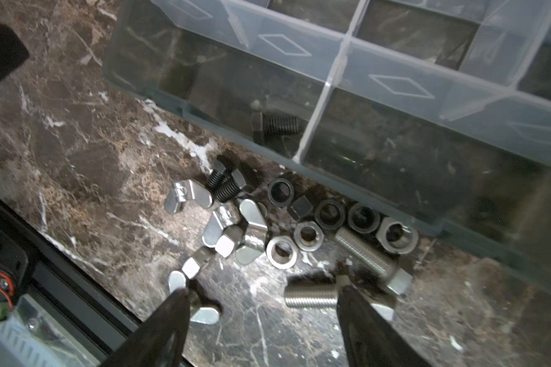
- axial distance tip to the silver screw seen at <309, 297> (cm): 3.7
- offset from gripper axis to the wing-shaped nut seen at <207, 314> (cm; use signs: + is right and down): [-4.7, +8.7]
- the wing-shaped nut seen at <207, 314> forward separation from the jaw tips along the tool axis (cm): 4.9
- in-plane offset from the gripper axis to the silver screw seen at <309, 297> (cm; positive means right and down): [+3.4, +5.2]
